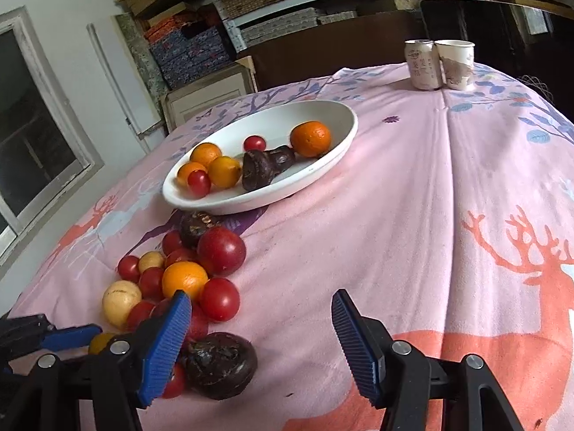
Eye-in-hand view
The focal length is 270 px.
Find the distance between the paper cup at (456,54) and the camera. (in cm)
28.5 centimeters
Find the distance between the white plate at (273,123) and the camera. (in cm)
40.5 centimeters
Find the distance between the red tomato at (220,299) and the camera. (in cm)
17.0 centimeters
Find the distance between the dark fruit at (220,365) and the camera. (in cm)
13.1 centimeters
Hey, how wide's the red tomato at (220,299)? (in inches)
1.1 inches
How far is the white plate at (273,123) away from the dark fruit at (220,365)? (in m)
0.364 meters
